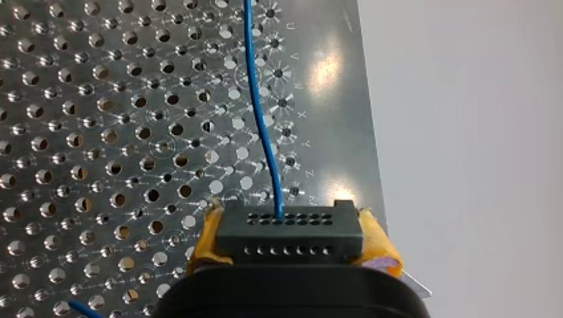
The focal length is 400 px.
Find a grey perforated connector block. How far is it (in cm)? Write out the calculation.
Location: (315, 236)
Endpoints: (218, 231), (360, 231)
Apparent size = 360 − 218 = 142 px
Physical size ≈ 3.9 cm
Distance from the camera = focal length × physical size / apparent size = 400 × 3.9 / 142 = 11.0 cm
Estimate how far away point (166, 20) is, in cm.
25.5
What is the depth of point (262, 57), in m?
0.264
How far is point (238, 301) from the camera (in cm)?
7.6
